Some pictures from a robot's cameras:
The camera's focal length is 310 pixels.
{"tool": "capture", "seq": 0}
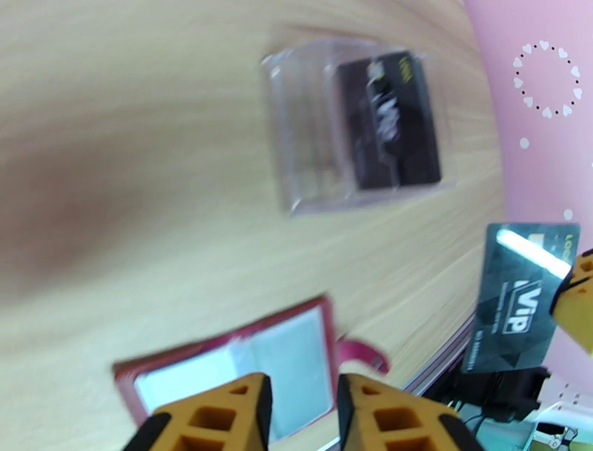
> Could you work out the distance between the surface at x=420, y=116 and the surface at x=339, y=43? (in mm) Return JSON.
{"answer_mm": 103}
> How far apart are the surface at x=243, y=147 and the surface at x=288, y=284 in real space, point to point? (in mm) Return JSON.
{"answer_mm": 91}
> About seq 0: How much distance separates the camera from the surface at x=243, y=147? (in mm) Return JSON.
{"answer_mm": 178}
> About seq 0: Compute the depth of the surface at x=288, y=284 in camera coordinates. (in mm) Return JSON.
{"answer_mm": 204}
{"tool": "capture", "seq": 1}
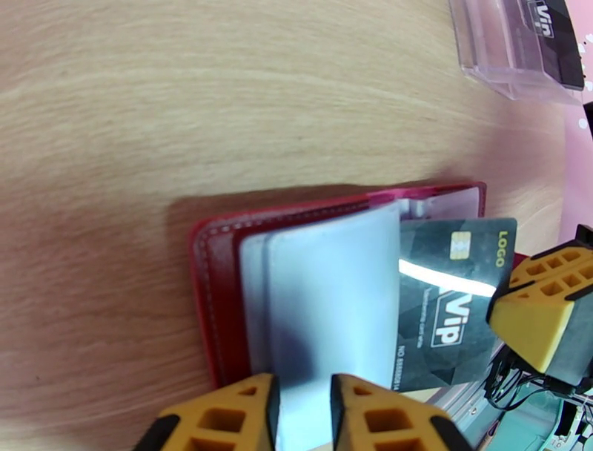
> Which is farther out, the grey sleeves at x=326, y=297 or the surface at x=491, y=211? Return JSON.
{"answer": "surface at x=491, y=211"}
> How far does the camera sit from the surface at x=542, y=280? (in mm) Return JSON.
{"answer_mm": 105}
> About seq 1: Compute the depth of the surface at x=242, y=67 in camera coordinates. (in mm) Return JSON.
{"answer_mm": 73}
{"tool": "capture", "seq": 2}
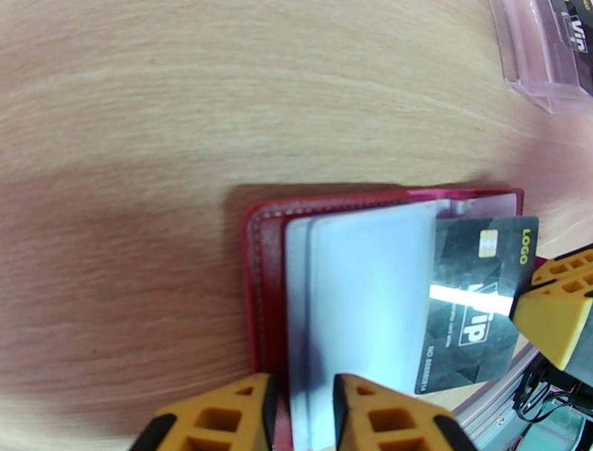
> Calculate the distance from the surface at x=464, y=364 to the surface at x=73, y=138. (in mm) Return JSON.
{"answer_mm": 169}
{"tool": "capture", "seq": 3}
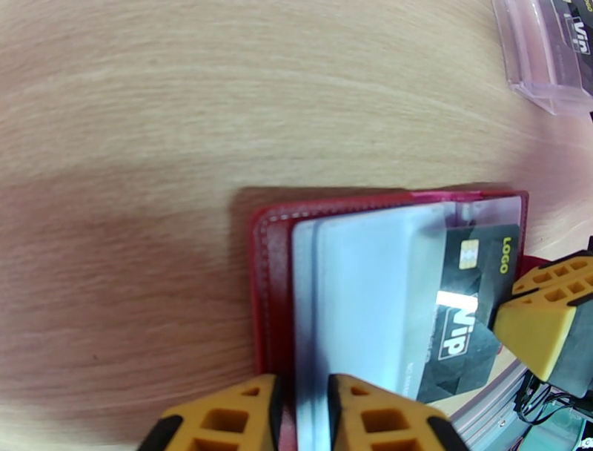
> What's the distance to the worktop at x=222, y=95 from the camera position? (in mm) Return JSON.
{"answer_mm": 71}
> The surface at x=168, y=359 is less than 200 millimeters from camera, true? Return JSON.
{"answer": true}
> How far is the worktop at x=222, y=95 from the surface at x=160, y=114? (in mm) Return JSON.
{"answer_mm": 16}
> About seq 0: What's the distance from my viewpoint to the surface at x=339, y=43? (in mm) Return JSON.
{"answer_mm": 221}
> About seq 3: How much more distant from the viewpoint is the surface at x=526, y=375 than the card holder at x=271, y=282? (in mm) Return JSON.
{"answer_mm": 169}
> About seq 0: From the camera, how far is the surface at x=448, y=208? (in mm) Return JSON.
{"answer_mm": 336}
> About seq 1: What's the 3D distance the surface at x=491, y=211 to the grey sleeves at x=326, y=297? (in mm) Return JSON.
{"answer_mm": 150}
